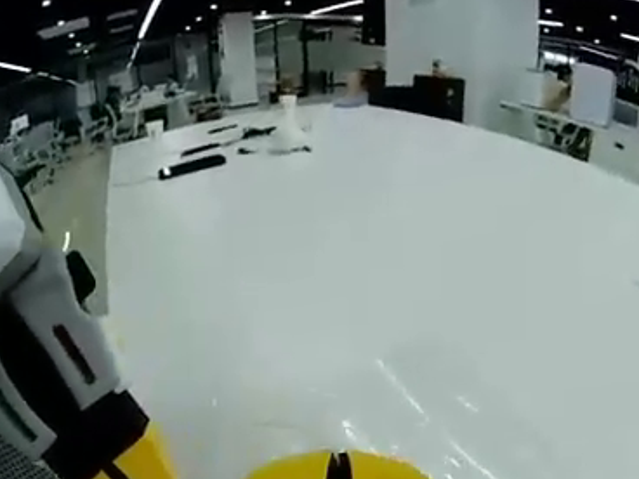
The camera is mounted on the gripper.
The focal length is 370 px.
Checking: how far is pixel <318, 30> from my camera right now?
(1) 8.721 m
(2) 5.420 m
2
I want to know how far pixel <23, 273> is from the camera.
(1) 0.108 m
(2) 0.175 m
1
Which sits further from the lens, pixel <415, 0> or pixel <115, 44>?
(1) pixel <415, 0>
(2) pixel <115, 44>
2
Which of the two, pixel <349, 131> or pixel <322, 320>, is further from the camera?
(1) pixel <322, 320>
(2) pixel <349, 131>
2
